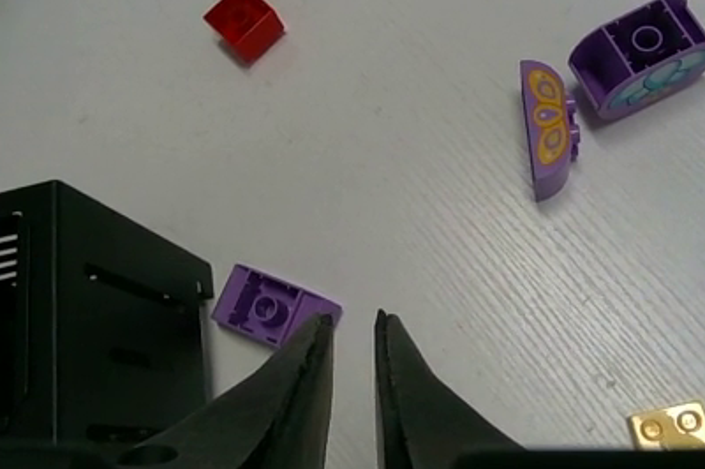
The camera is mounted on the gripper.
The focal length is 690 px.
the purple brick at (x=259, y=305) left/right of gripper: left
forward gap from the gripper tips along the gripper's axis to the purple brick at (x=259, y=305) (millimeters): 119
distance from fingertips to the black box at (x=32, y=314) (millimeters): 153
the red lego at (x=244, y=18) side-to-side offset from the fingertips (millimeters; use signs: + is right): -76
